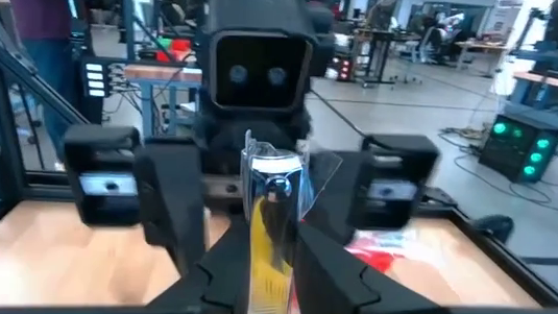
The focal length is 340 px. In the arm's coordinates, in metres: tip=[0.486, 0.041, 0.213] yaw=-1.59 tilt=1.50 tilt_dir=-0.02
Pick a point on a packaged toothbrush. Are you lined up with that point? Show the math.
Packaged toothbrush: pixel (268, 234)
Spot straight below the gripper: (274, 237)
Gap right in the image ≈ -0.003 m
Gap up in the image ≈ -0.008 m
Image right, in the arm's axes = (cos(yaw), sin(yaw)) = (cos(-1.59), sin(-1.59)) = (-0.019, -1.000)
Image up, in the arm's axes = (-sin(yaw), cos(yaw)) = (1.000, -0.019)
Move = gap right × image right + gap up × image up = -0.003 × (-0.019, -1.000) + (-0.008) × (1.000, -0.019) = (-0.008, 0.003) m
New position = tip + move = (0.486, 0.041) + (-0.008, 0.003) = (0.478, 0.044) m
Length of the move = √((-0.008)² + 0.003²) = 0.009 m
Lined up (within 0.02 m)? 0.009 < 0.02, so yes
